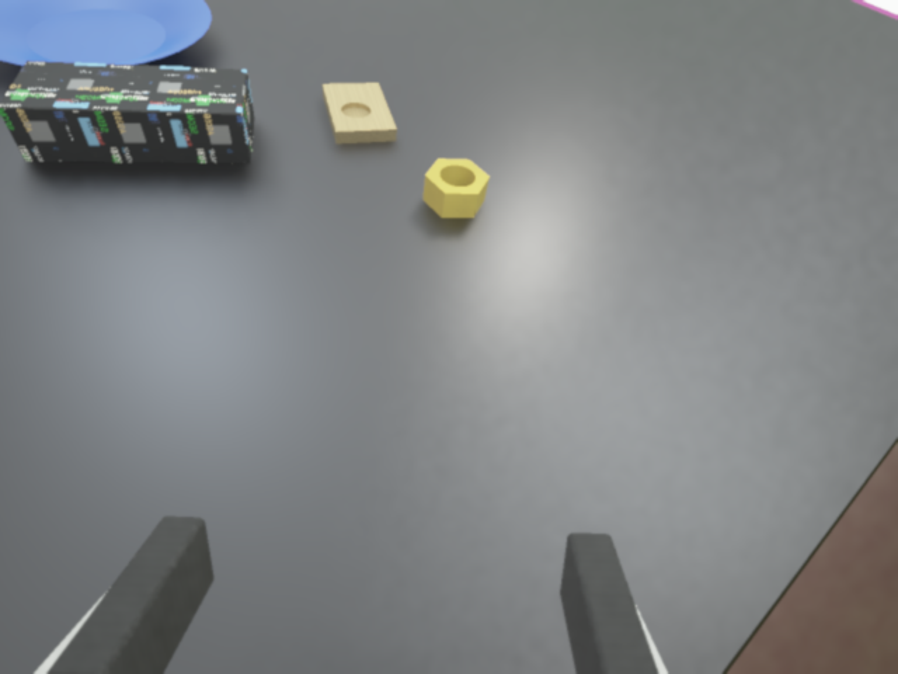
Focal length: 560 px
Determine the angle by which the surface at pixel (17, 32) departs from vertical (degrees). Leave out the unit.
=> 67
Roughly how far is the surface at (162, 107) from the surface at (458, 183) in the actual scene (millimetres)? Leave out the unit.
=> 197
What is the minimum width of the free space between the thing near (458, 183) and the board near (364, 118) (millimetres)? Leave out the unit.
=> 58
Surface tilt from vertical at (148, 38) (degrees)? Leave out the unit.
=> 90
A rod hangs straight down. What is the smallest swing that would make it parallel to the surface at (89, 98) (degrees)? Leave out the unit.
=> 90
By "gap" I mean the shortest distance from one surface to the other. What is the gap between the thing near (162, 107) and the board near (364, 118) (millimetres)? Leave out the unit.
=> 56
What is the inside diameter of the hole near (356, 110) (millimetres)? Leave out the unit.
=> 23
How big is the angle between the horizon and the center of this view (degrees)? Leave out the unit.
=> 50
